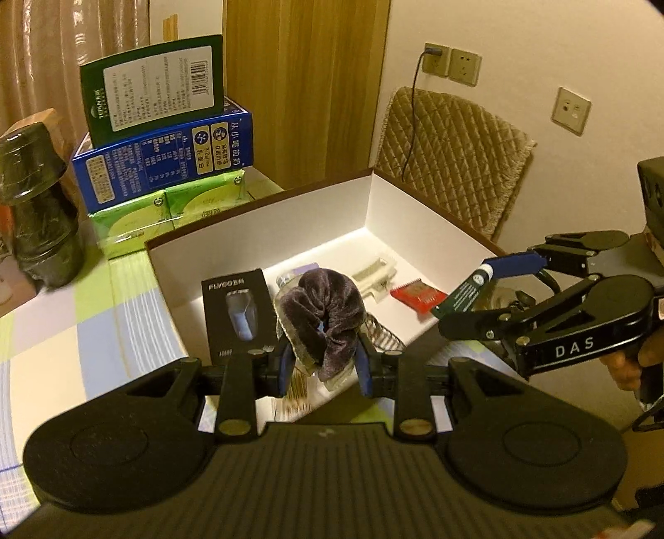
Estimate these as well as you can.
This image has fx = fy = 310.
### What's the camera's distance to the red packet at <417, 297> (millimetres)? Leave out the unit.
383

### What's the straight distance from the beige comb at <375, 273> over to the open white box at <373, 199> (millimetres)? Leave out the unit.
136

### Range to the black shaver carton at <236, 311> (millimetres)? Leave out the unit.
328

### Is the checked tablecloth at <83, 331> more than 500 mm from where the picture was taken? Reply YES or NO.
NO

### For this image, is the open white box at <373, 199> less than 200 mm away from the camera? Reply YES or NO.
NO

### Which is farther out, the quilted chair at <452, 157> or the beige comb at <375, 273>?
quilted chair

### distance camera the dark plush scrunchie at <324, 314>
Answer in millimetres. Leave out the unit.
144

